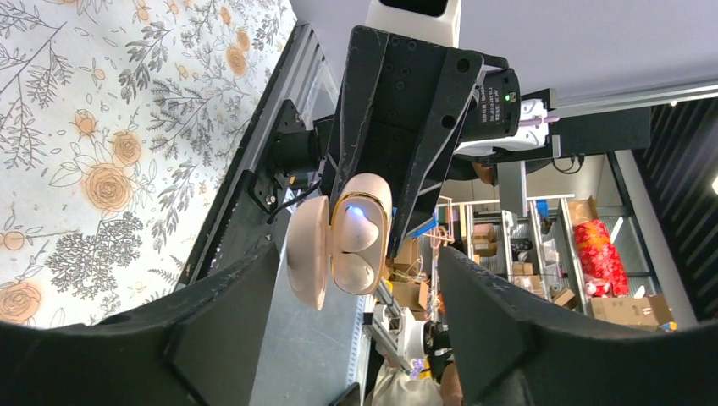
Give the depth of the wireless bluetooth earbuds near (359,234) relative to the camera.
Around 14.1 centimetres.
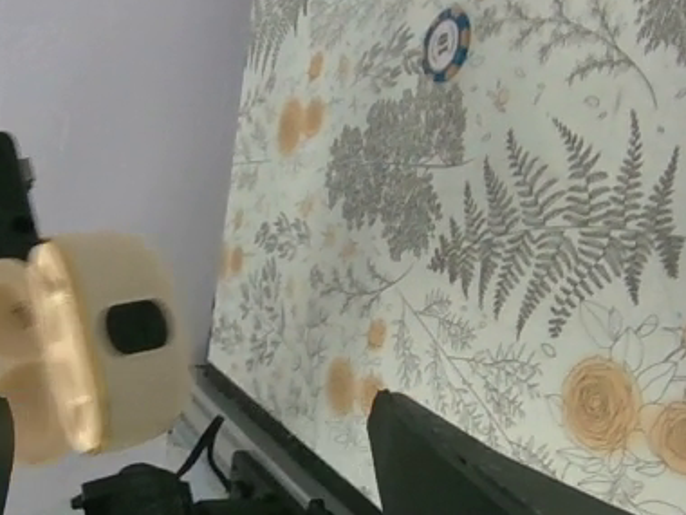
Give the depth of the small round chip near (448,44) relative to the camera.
Around 45.6 centimetres.
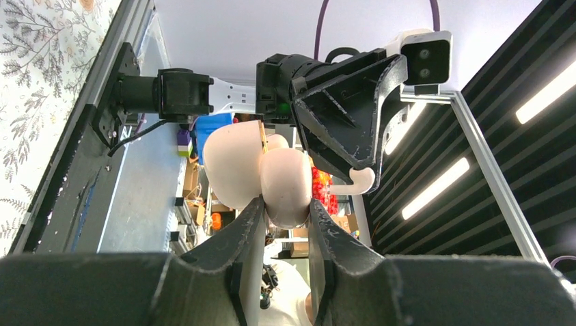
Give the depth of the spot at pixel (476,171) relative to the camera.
Around 256.4 centimetres.
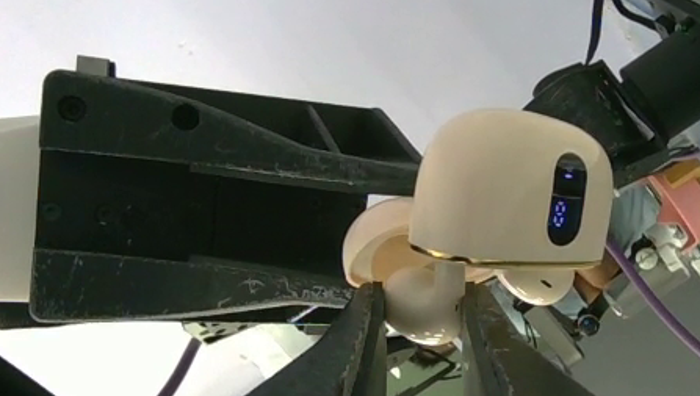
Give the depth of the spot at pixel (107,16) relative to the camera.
Around 75.0 centimetres.
